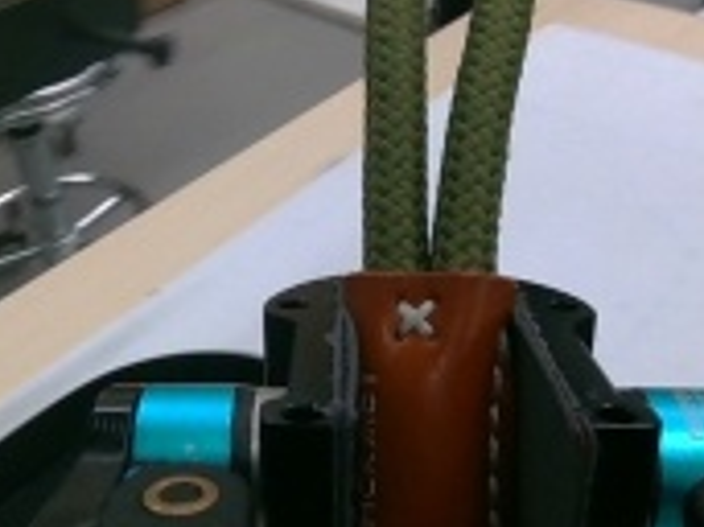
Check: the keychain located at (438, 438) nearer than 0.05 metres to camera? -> no
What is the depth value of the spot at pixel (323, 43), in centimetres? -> Roughly 223.6 centimetres from the viewpoint.
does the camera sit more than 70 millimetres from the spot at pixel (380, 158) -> yes
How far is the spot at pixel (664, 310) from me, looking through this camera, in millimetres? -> Approximately 424 millimetres.
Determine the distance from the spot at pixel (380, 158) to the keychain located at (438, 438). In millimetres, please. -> Estimated: 30 millimetres.
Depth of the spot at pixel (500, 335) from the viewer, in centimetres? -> Somewhere near 9.4 centimetres.
